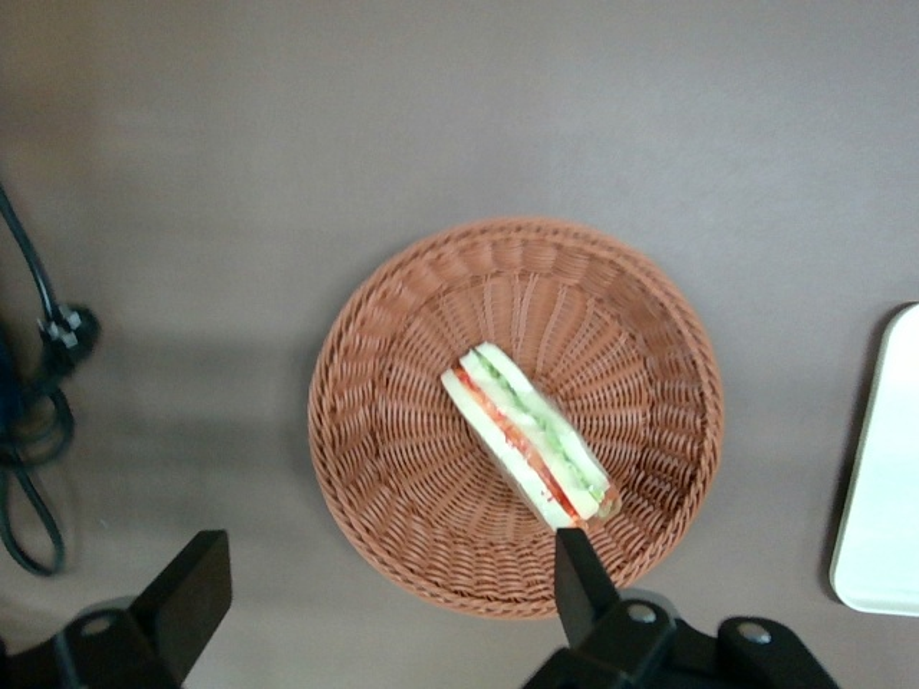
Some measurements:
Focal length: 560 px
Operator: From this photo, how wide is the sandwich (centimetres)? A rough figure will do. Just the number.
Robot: 5
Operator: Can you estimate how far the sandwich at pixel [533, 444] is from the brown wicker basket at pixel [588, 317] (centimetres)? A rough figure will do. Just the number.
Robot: 12
